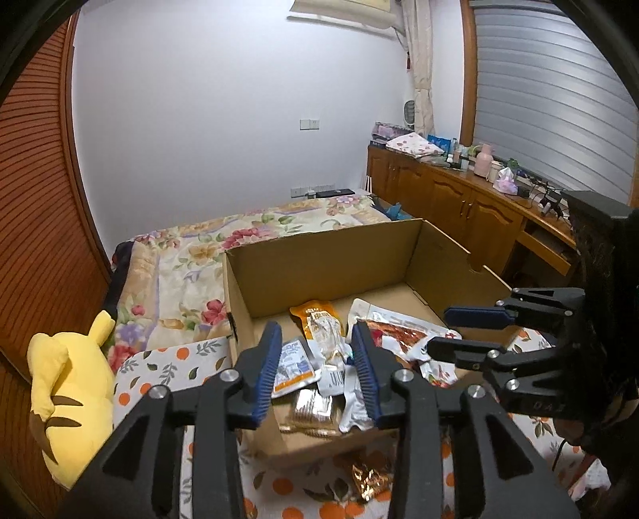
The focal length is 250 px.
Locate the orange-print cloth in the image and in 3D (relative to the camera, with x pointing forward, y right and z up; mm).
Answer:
[167, 367], at (268, -205, -141)

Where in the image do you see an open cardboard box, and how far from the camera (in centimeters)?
(327, 256), 33.7 centimeters

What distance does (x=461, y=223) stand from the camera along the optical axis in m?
1.373

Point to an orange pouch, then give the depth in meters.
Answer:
(315, 315), 0.336 meters

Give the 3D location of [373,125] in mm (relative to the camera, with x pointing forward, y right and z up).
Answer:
(1967, 512, 1293)

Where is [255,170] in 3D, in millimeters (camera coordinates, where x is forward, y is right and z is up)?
(1839, -502, 762)

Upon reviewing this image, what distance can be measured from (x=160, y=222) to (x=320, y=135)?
152.2 centimetres

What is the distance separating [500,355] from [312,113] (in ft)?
6.815

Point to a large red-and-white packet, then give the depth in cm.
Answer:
(399, 331), 31.3 cm

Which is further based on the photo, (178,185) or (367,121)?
(367,121)

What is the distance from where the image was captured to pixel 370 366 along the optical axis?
8.7 centimetres

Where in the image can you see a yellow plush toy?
(68, 383)

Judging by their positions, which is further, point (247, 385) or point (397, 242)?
point (397, 242)

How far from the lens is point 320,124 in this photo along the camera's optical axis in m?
1.809

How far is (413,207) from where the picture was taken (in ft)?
5.830

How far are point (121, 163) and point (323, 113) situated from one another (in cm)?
168.4

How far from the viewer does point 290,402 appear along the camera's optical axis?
0.245 meters

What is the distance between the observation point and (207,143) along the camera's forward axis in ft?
5.076

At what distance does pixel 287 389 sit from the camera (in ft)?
0.798

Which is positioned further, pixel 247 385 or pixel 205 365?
pixel 205 365

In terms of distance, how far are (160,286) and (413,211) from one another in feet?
5.787

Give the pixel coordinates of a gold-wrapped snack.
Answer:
[369, 477]

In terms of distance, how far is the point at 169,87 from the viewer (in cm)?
116.0
